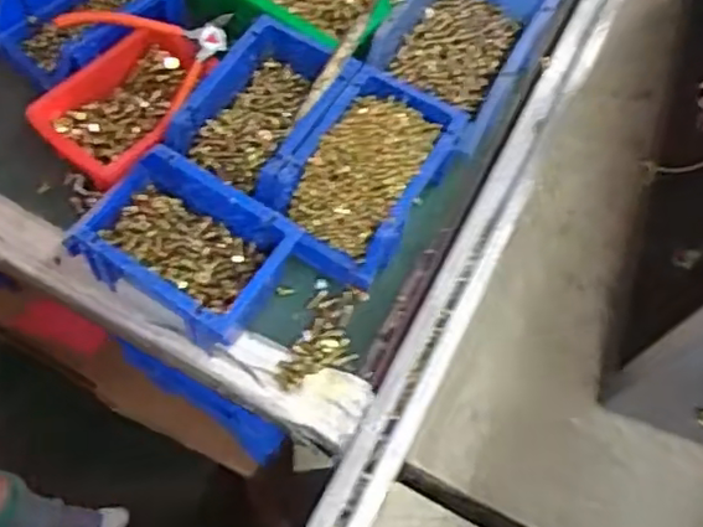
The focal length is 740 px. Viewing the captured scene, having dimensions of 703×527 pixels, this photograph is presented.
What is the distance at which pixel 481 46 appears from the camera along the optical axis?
2.213 feet

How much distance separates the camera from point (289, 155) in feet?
1.883

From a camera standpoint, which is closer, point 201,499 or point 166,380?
point 166,380

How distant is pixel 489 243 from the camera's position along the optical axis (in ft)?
2.166

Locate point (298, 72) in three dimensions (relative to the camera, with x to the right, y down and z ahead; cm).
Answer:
(-4.8, -17.2, 65.6)

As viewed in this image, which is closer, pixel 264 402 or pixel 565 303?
pixel 264 402

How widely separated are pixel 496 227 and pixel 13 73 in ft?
1.521

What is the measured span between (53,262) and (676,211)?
538mm

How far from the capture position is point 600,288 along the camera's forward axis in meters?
0.650

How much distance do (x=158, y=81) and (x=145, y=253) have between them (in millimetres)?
178

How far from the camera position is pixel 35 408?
1353 millimetres

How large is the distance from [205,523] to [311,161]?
913 millimetres

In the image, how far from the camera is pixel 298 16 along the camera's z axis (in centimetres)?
65.8

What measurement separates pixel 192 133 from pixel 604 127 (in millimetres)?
401

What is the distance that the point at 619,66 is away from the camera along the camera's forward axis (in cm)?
75.2

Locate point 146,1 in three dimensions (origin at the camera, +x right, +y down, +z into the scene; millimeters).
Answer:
(-178, -228, 629)

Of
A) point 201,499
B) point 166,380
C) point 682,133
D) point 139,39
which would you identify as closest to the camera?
point 139,39

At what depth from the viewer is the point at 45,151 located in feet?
2.227

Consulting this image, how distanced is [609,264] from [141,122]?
436 mm

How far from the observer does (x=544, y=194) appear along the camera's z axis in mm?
687

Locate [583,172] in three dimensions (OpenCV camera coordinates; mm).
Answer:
(222, -87, 703)

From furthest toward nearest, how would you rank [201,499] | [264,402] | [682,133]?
[201,499] > [682,133] > [264,402]
